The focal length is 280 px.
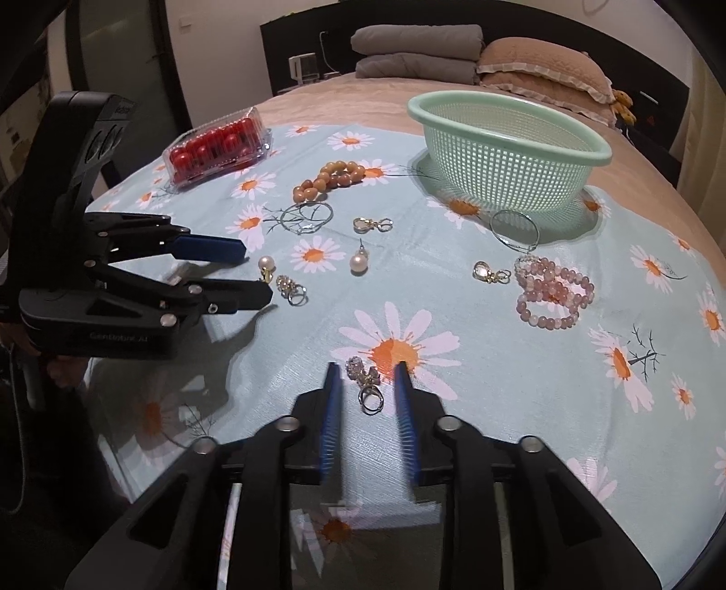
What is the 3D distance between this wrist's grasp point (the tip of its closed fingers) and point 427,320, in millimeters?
50

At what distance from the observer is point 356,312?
0.159 m

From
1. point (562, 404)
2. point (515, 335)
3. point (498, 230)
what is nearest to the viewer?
point (562, 404)

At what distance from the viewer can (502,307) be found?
156 mm

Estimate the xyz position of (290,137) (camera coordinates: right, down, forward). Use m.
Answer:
(-0.111, -0.256, 0.371)

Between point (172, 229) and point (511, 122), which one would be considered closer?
point (172, 229)

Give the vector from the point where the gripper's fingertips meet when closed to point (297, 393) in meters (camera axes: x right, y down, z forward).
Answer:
(-0.033, 0.008, 0.000)

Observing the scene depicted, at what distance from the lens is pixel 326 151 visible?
30.8 cm

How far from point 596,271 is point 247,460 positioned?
9.70 inches

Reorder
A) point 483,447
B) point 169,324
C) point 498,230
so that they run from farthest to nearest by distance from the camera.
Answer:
1. point 498,230
2. point 169,324
3. point 483,447

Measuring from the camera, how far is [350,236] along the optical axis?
0.207 meters

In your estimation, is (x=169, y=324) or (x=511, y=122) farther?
(x=511, y=122)

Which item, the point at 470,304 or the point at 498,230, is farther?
the point at 498,230

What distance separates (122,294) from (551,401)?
214mm

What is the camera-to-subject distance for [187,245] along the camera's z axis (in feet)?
0.525

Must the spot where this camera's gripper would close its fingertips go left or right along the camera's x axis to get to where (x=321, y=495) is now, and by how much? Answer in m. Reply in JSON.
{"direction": "left", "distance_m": 0.019}

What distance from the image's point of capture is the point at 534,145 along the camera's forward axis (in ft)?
0.452

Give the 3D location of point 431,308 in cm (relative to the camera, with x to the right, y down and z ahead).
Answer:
(4.0, 0.4, 15.8)

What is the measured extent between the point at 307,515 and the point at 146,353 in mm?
98

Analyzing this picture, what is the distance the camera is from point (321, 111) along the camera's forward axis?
1.610 feet

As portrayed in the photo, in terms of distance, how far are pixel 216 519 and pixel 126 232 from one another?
16.5cm

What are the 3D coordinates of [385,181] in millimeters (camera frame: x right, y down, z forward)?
(23, -117, 253)

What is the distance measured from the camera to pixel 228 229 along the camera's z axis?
22.3cm

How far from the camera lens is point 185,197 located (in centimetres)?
29.5

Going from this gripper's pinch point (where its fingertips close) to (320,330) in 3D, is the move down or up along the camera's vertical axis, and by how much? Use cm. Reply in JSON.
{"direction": "up", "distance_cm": 2.1}

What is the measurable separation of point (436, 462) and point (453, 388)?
0.208ft

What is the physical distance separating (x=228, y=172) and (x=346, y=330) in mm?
315
